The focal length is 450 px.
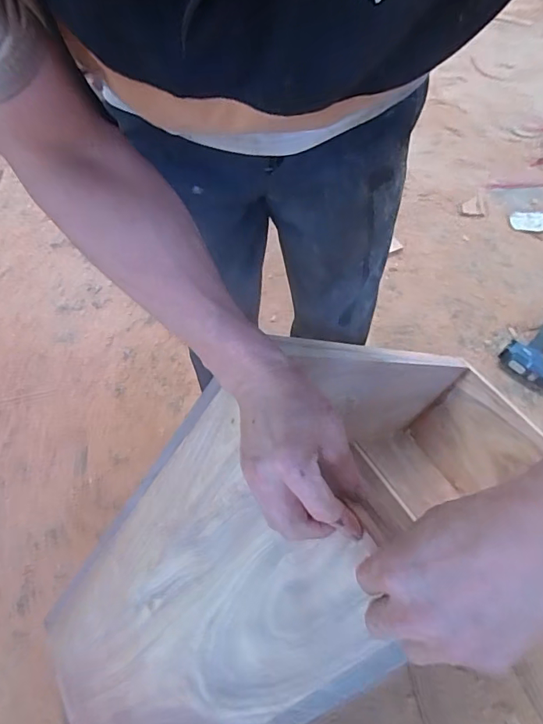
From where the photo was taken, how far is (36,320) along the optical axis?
1300 mm

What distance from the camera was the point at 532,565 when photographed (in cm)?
23.1

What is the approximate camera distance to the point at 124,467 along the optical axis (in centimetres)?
104.1

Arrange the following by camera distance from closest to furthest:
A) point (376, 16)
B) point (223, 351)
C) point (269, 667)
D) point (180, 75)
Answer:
point (376, 16) → point (180, 75) → point (223, 351) → point (269, 667)

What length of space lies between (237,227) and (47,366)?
0.84 m

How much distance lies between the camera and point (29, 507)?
0.98m

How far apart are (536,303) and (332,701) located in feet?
4.06

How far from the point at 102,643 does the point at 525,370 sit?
1057mm

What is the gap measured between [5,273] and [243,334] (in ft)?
4.49

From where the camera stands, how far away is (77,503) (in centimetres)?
98.6

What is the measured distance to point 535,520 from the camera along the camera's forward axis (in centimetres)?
23.1

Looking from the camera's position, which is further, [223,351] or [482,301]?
[482,301]

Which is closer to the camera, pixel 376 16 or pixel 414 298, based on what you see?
pixel 376 16

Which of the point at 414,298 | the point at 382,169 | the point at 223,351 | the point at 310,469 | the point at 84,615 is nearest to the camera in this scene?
the point at 310,469

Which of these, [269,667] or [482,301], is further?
[482,301]

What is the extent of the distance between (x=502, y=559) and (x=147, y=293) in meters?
0.29

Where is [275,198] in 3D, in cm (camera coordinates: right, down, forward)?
(0.4, -20.3, 56.5)

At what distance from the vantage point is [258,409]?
349mm

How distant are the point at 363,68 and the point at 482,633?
31.1 centimetres

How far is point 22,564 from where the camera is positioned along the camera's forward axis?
35.70 inches

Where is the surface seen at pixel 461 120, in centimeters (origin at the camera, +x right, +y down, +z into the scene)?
(75.4, -96.5, 183.1)

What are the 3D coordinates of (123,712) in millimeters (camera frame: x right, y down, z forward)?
(-184, 433, 557)

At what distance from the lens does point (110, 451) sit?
3.485 ft
